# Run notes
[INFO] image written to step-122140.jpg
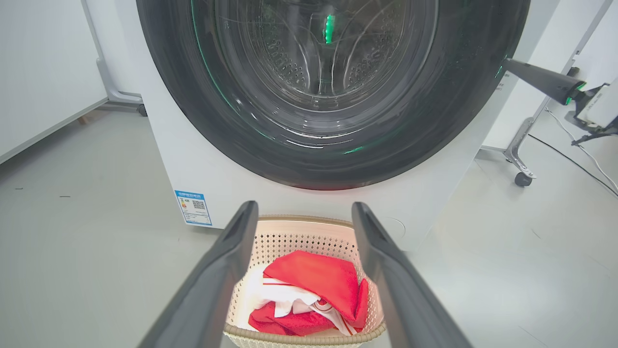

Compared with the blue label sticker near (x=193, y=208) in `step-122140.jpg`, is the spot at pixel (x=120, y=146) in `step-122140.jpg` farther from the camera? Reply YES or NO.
YES

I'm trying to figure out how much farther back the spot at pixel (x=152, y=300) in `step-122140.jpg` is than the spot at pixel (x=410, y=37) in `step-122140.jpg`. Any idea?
10.3 centimetres

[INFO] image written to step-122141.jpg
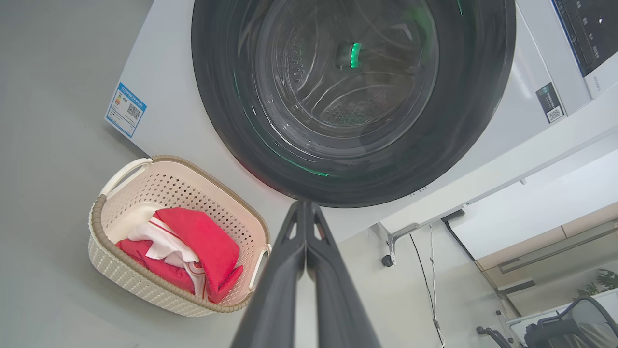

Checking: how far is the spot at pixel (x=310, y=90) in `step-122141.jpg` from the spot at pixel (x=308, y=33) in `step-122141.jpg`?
7.8 centimetres

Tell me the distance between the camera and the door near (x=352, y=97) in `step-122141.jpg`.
36.8 centimetres

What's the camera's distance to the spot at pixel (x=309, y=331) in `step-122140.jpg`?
33.0 centimetres

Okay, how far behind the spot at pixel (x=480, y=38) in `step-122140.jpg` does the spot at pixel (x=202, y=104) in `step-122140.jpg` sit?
6.5 centimetres

